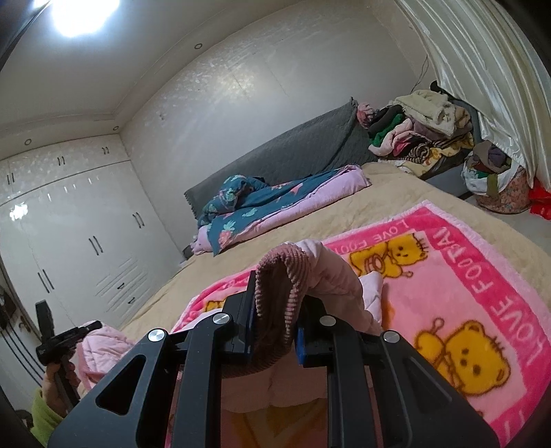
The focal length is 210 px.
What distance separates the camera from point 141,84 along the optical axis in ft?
6.02

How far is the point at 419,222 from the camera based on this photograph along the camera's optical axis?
54.8cm

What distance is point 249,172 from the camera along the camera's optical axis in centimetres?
211.8

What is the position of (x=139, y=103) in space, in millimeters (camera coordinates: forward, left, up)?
(2152, 1891, 1718)

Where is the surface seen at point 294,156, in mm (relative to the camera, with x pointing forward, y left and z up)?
(1968, -196, 662)

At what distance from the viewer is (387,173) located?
1.20 metres

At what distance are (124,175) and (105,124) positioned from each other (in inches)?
33.59

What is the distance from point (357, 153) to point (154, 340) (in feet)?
6.73

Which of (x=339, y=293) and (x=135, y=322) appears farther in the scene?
(x=135, y=322)

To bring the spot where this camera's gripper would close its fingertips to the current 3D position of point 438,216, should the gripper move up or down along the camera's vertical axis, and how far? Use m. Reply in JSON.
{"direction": "up", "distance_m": 0.064}

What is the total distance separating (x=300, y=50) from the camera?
169.7cm

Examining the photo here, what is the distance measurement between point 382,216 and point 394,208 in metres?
0.07

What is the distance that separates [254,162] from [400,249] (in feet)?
6.00

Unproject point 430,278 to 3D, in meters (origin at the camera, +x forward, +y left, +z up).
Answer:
(0.356, -0.340, -0.115)

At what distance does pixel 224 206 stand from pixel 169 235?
5.583 ft

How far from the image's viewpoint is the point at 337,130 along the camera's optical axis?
1793 mm

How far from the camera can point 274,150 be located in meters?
2.03

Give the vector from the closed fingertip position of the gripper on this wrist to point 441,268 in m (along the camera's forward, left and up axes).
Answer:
(0.227, -0.373, -0.060)

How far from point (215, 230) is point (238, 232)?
0.859ft

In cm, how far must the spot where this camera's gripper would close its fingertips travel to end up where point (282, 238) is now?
101.9

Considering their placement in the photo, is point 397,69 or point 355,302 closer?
point 355,302

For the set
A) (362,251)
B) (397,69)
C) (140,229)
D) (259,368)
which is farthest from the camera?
(140,229)

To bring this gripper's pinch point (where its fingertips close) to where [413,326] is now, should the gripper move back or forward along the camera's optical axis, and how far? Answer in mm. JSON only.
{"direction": "forward", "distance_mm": 157}

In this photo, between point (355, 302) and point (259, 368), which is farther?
point (355, 302)

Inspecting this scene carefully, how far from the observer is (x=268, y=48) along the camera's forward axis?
1.75 metres

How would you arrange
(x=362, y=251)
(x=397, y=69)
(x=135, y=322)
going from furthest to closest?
(x=397, y=69), (x=135, y=322), (x=362, y=251)

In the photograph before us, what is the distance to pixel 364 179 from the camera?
1206 millimetres
